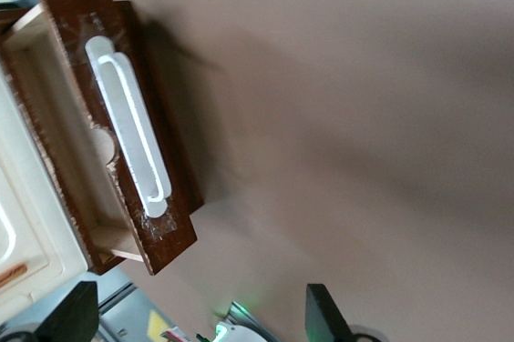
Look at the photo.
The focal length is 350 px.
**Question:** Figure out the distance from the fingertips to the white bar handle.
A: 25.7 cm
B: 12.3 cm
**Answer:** A

